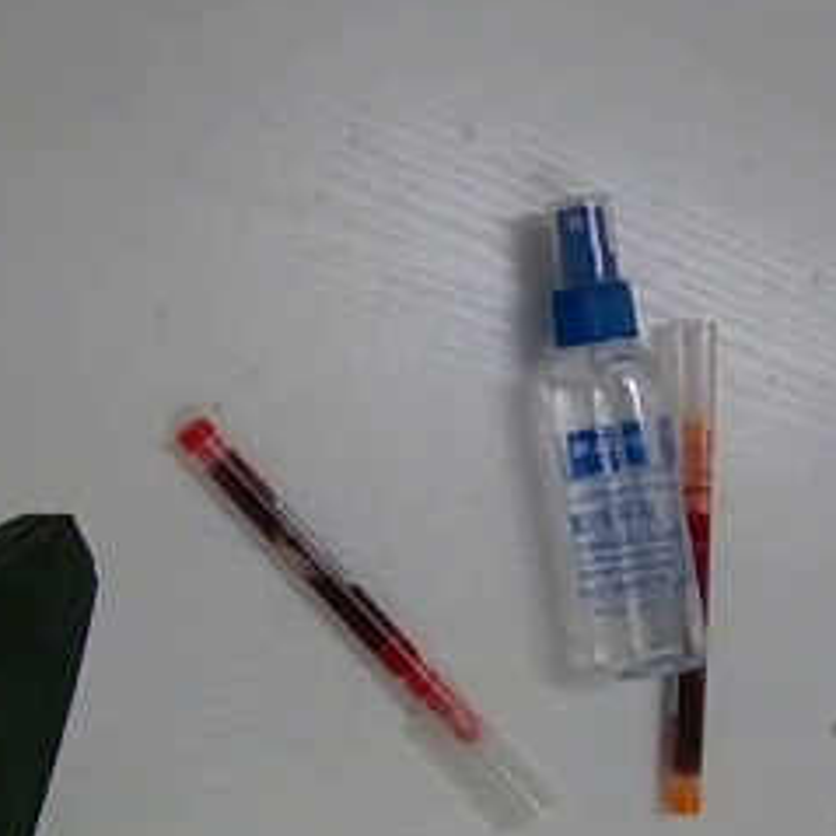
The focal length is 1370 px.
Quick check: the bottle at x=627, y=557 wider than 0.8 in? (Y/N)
Y
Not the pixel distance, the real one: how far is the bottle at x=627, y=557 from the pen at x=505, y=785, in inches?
Looks like 2.8 in.
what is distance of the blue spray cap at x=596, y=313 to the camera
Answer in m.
Somewhere near 0.367 m.
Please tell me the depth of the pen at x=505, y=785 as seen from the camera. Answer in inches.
That's 14.8 in.
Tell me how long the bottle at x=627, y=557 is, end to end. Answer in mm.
Roughly 129 mm.
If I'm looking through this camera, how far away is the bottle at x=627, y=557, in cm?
About 36.7 cm from the camera.
